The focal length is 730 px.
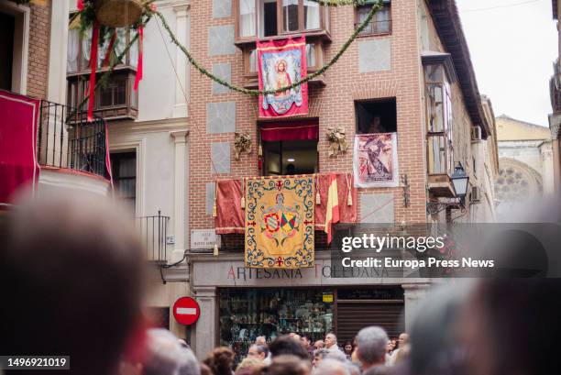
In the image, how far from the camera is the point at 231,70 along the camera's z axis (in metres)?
19.4

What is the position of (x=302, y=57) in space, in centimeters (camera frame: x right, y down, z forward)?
(53, -323, 1808)

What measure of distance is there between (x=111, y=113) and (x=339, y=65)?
253 inches

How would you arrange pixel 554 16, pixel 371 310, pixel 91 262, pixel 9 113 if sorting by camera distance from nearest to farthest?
pixel 91 262, pixel 9 113, pixel 371 310, pixel 554 16

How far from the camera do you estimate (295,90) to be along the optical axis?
18.3 m

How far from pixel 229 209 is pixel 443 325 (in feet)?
56.7

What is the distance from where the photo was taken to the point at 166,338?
2021 millimetres

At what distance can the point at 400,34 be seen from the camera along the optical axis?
59.6ft

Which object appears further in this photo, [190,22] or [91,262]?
[190,22]

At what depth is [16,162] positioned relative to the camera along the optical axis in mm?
11227

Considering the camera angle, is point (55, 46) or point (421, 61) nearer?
point (55, 46)

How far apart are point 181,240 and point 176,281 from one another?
1.07 meters

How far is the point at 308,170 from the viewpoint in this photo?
788 inches

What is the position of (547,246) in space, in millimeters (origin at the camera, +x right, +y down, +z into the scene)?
(464, 102, 1266)

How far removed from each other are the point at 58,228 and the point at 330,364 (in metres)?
3.18

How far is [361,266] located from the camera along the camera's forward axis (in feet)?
58.6

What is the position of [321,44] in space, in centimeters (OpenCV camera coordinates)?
(102, -359, 1830)

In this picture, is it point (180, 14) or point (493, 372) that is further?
point (180, 14)

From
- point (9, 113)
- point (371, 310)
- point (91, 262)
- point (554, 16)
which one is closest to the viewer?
point (91, 262)

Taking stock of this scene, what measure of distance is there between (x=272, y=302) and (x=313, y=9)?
745 centimetres

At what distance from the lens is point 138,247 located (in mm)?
1283

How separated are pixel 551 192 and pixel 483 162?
30.7 metres

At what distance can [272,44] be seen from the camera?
60.2 ft
